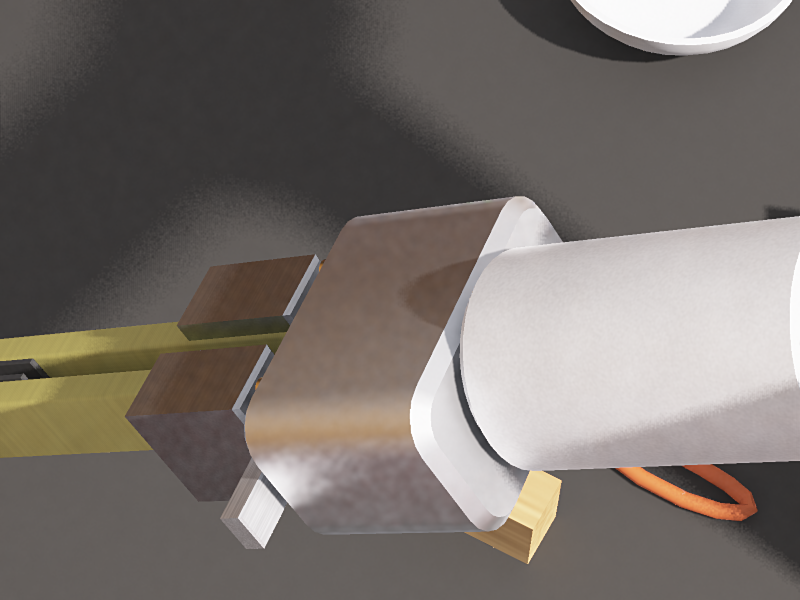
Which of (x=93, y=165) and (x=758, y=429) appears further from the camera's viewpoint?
(x=93, y=165)

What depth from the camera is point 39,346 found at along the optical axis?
55.3 cm

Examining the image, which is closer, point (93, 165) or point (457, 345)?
point (457, 345)

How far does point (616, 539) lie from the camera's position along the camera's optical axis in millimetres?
776

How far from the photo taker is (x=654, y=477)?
0.78m

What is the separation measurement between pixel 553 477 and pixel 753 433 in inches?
13.40

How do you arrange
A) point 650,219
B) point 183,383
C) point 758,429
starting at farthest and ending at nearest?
point 650,219, point 183,383, point 758,429

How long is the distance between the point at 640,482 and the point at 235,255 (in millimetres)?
169

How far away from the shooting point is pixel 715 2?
893 mm

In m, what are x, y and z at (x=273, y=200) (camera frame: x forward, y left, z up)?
(0.846, 0.046, 0.036)

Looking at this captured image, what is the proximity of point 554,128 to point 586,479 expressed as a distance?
147mm

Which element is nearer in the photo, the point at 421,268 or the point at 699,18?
the point at 421,268

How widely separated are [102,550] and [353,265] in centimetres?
30.9

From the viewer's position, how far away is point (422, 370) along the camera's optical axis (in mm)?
451

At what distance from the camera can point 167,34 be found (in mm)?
885

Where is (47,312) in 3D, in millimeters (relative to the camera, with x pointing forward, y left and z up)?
(819, 125, -4)

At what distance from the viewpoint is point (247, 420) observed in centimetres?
47.2

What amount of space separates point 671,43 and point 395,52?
0.352ft

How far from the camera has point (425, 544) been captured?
30.48 inches

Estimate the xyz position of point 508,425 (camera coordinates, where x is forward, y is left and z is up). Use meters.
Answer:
(0.449, -0.021, -0.024)

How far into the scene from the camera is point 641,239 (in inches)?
17.42

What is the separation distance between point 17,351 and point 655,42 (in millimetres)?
362

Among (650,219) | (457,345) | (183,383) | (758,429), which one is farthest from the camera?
(650,219)
